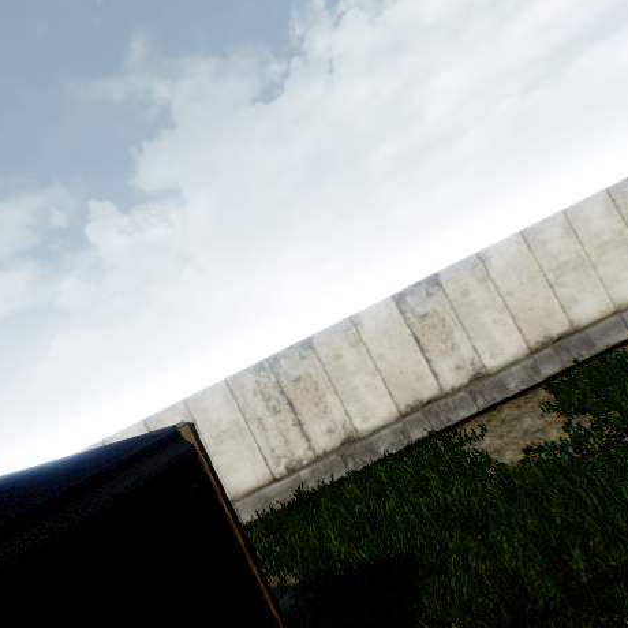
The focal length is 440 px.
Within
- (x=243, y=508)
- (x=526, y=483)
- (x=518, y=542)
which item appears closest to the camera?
(x=518, y=542)

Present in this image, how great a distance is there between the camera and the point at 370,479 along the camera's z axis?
9954mm

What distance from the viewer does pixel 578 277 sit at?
11835 mm

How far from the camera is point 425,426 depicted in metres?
11.6

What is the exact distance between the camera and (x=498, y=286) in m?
11.7

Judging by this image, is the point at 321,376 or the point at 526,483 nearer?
the point at 526,483

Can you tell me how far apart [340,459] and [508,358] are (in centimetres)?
504

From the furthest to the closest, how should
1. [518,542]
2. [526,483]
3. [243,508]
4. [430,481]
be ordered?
[243,508]
[430,481]
[526,483]
[518,542]

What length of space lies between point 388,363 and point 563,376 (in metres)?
4.44

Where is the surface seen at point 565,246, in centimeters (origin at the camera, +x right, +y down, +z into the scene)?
(644, -175, 1182)

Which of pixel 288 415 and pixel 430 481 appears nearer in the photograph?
pixel 430 481

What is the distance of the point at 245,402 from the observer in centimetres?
1144

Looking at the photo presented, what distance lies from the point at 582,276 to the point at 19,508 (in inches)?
509

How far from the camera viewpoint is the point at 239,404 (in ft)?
37.5

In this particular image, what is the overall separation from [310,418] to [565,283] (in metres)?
7.44

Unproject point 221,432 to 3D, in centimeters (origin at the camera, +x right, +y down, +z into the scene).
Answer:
(-245, 311, 1141)

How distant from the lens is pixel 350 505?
9.63m

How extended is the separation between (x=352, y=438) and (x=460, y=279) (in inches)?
197

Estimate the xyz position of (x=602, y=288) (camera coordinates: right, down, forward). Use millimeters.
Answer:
(7339, -656, 11865)

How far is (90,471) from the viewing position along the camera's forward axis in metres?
2.65

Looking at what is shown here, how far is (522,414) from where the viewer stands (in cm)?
1080

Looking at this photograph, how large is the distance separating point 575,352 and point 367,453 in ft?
19.3

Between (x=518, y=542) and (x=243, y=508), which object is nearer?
(x=518, y=542)
